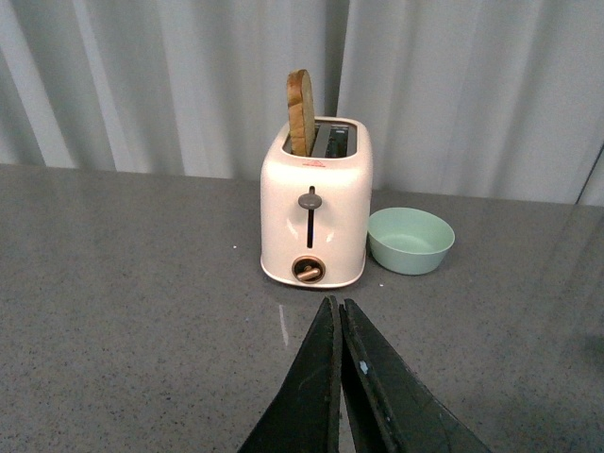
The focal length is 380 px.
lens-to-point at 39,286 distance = 19 inches
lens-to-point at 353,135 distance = 20 inches
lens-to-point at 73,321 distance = 17 inches
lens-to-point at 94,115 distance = 29 inches
